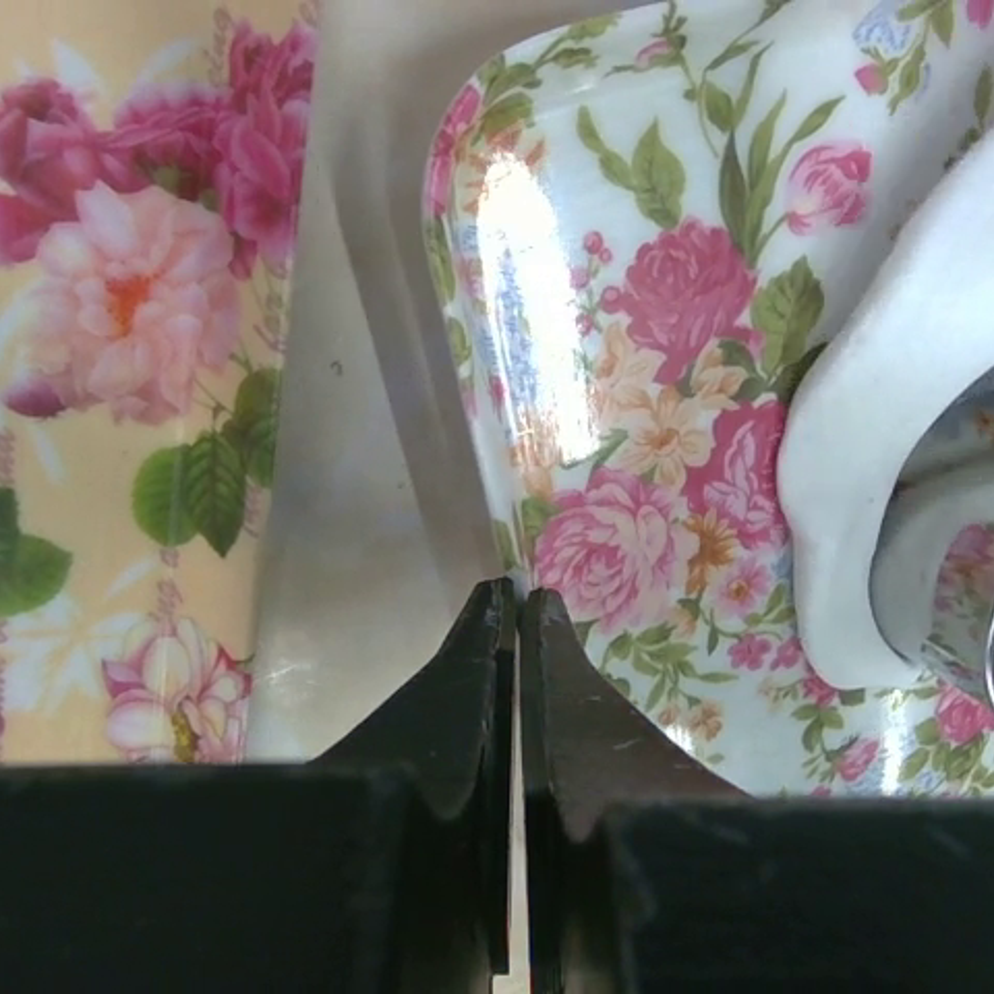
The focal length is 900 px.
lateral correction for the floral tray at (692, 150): right
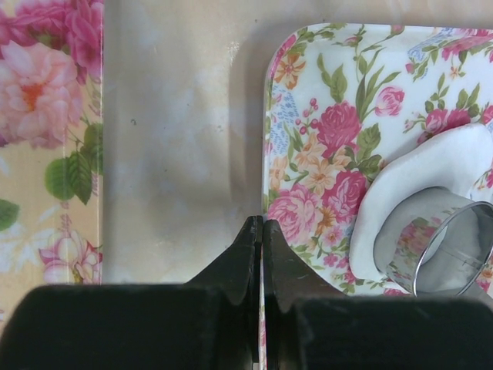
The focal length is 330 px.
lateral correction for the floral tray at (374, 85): right
